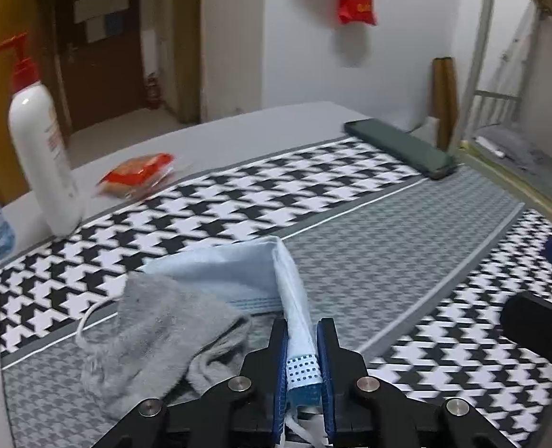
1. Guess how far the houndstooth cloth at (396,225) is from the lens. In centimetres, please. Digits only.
24.0
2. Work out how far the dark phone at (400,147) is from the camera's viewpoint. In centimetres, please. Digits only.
34.5
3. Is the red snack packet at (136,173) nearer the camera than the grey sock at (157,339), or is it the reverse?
grey sock
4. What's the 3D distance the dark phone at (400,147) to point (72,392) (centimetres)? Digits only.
41.2
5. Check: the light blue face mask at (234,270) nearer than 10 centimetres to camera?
No
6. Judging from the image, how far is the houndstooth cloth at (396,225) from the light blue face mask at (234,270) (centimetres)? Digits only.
15.5
